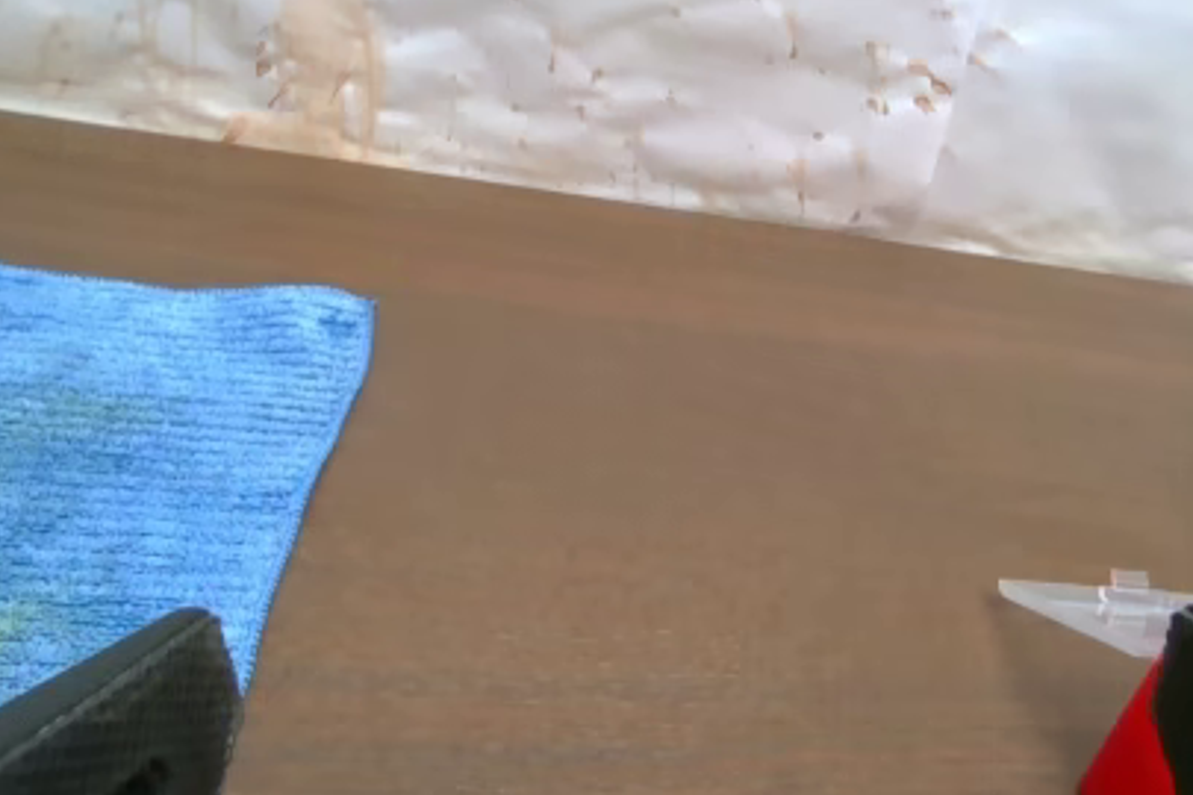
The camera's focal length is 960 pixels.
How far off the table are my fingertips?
17.2 cm
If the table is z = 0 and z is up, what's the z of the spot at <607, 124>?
4.6 cm
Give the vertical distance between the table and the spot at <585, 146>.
2.9 cm
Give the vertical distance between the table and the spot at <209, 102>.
2.0 cm
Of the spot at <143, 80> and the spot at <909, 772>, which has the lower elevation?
the spot at <909, 772>
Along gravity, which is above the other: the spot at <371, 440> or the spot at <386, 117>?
the spot at <386, 117>
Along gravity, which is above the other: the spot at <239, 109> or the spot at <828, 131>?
the spot at <828, 131>
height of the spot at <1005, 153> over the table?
6.9 cm
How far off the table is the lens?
25.0 cm
